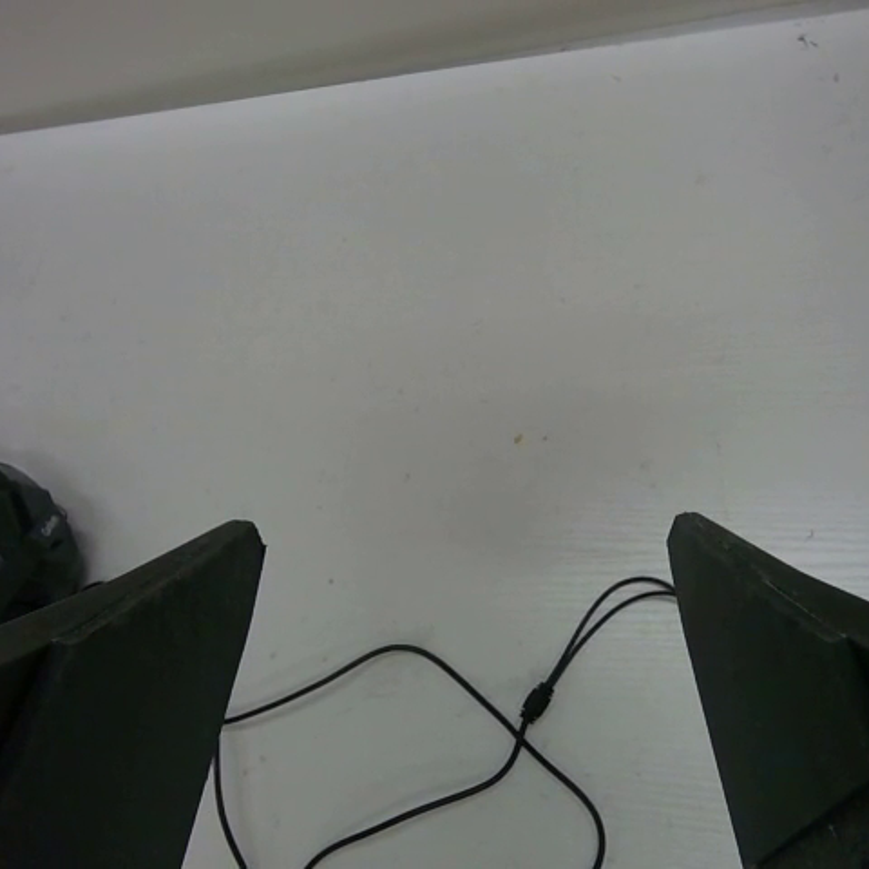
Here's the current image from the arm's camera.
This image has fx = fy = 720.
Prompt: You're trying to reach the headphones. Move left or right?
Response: Pretty sure it's left.

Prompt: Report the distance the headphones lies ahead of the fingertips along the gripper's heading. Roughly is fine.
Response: I'd say 135 mm.

